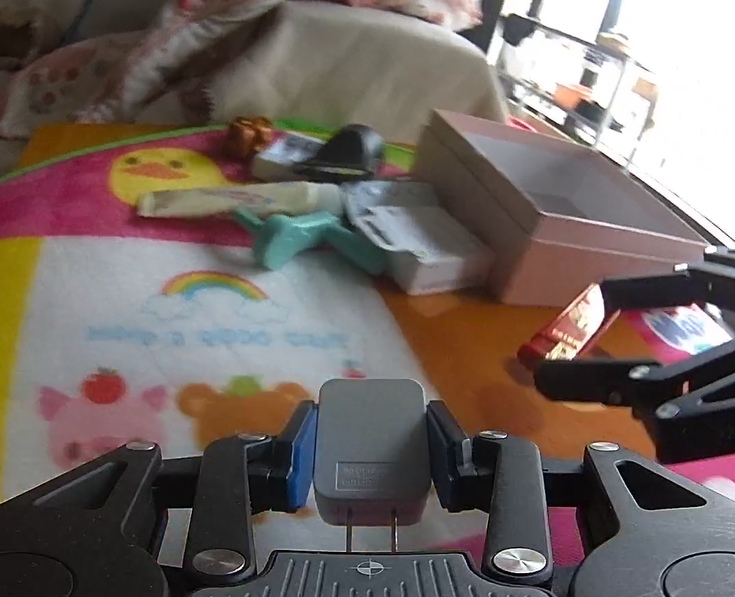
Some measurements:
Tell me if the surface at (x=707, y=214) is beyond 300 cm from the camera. no
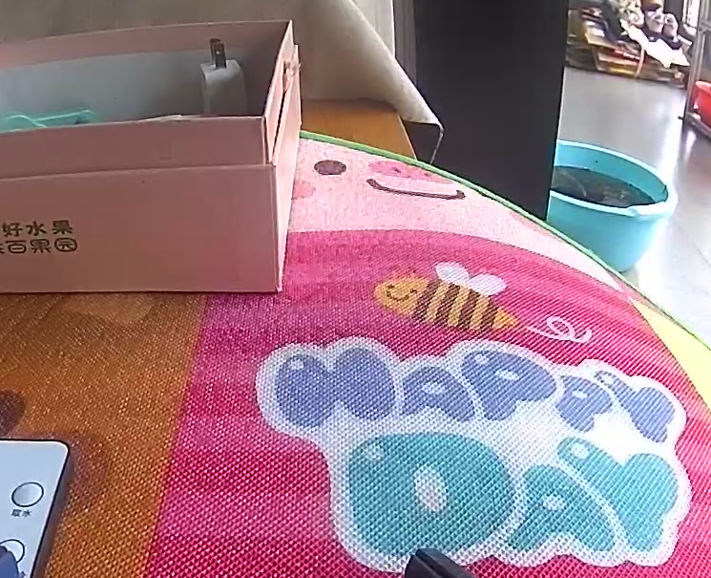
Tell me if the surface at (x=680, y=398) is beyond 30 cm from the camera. no
